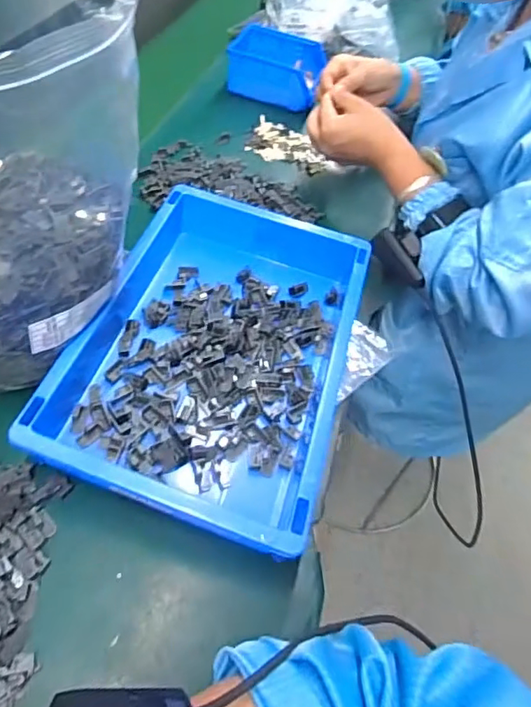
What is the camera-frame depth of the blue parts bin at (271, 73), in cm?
82.8
